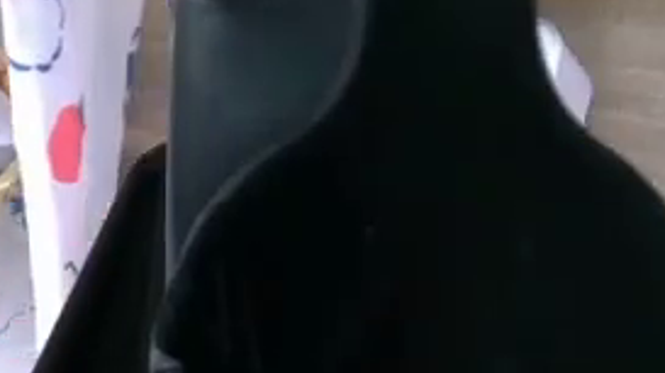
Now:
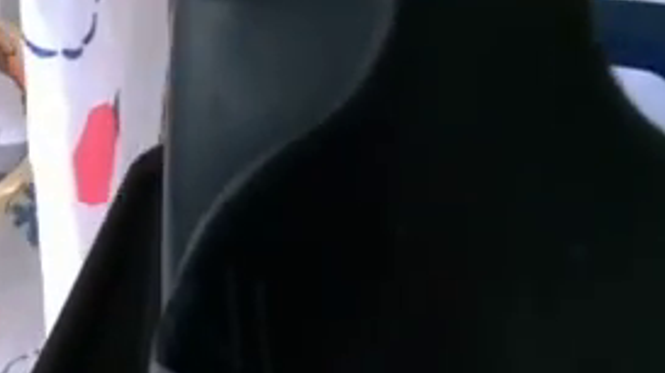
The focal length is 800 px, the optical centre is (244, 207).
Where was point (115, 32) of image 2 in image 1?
[78, 51]
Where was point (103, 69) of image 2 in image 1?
[71, 79]
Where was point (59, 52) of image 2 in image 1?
[34, 67]
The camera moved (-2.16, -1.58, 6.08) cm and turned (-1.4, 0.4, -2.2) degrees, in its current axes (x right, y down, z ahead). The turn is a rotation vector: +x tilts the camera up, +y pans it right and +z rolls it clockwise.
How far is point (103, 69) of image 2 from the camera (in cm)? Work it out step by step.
Match in image 1: (71, 79)
Lens distortion: small
With the camera's turn undone = (71, 79) rotated by (1.4, -0.4, 2.2) degrees = (70, 52)
Parallax in x = 70 − 103 = -33 px
Pixels from centre = 70 − 244 = -174 px
Depth = (focal length × move right − pixels from centre × move ahead) / parallax = (800 × (-2.16) − (-174) × 6.08) / (-33) = (-1728 − (-1057.92)) / (-33) = -670.08 / (-33) = 20.3 cm
